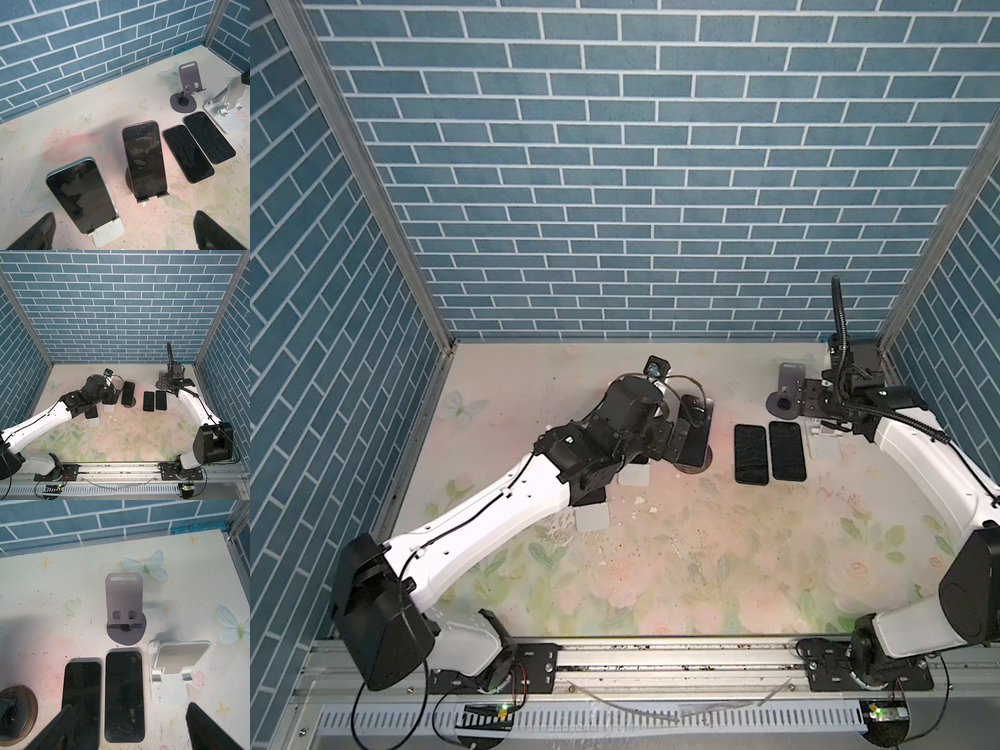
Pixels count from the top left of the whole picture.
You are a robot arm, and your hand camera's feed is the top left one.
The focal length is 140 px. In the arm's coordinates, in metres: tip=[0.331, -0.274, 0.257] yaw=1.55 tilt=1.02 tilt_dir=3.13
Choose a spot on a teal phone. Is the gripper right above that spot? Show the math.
Teal phone: at (80, 194)
Spot straight below the gripper: (125, 222)
Error right in the picture ≈ -0.069 m
Error up in the picture ≈ 0.032 m
Picture right, in the arm's axes = (cos(yaw), sin(yaw)) = (cos(1.55), sin(1.55)) = (0.021, 1.000)
Picture up, in the arm's axes = (-sin(yaw), cos(yaw)) = (-1.000, 0.021)
Move = error right × picture right + error up × picture up = -0.069 × (0.021, 1.000) + 0.032 × (-1.000, 0.021) = (-0.033, -0.068) m
Target = tip + move = (0.331, -0.274) + (-0.033, -0.068) = (0.298, -0.342) m
Distance to move = √((-0.033)² + (-0.068)²) = 0.076 m
Lined up (within 0.02 m)? 0.076 ≥ 0.02, so no
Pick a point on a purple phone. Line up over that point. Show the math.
Purple phone: at (144, 160)
Spot straight below the gripper: (125, 222)
Error right in the picture ≈ 0.038 m
Error up in the picture ≈ 0.093 m
Picture right, in the arm's axes = (cos(yaw), sin(yaw)) = (cos(1.55), sin(1.55)) = (0.021, 1.000)
Picture up, in the arm's axes = (-sin(yaw), cos(yaw)) = (-1.000, 0.021)
Move = error right × picture right + error up × picture up = 0.038 × (0.021, 1.000) + 0.093 × (-1.000, 0.021) = (-0.092, 0.040) m
Target = tip + move = (0.331, -0.274) + (-0.092, 0.040) = (0.239, -0.234) m
Distance to move = √((-0.092)² + 0.040²) = 0.100 m
Lined up before the move (within 0.02 m)? 0.100 ≥ 0.02, so no
